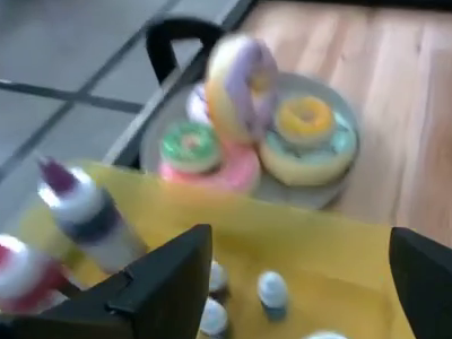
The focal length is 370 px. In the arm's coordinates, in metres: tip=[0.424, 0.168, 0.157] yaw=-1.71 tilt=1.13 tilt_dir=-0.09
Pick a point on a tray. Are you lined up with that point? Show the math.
Tray: at (306, 197)
Spot straight below the gripper: below the picture
Offset right in the picture ≈ 0.002 m
Offset up in the picture ≈ 0.136 m
Picture right, in the arm's axes = (cos(yaw), sin(yaw)) = (cos(-1.71), sin(-1.71)) = (-0.139, -0.990)
Picture up, in the arm's axes = (-sin(yaw), cos(yaw)) = (0.990, -0.139)
Move = offset right × picture right + offset up × picture up = 0.002 × (-0.139, -0.990) + 0.136 × (0.990, -0.139) = (0.134, -0.021) m
New position = tip + move = (0.424, 0.168) + (0.134, -0.021) = (0.558, 0.147) m
Distance to move = √(0.134² + (-0.021)²) = 0.136 m
Lined up (within 0.02 m)? 0.136 ≥ 0.02, so no
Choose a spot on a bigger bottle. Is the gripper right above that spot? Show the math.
Bigger bottle: at (87, 217)
Spot straight below the gripper: below the picture
Offset right in the picture ≈ -0.125 m
Offset up in the picture ≈ 0.069 m
Picture right, in the arm's axes = (cos(yaw), sin(yaw)) = (cos(-1.71), sin(-1.71)) = (-0.139, -0.990)
Picture up, in the arm's axes = (-sin(yaw), cos(yaw)) = (0.990, -0.139)
Move = offset right × picture right + offset up × picture up = -0.125 × (-0.139, -0.990) + 0.069 × (0.990, -0.139) = (0.086, 0.114) m
New position = tip + move = (0.424, 0.168) + (0.086, 0.114) = (0.510, 0.282) m
Distance to move = √(0.086² + 0.114²) = 0.143 m
Lined up (within 0.02 m)? 0.143 ≥ 0.02, so no
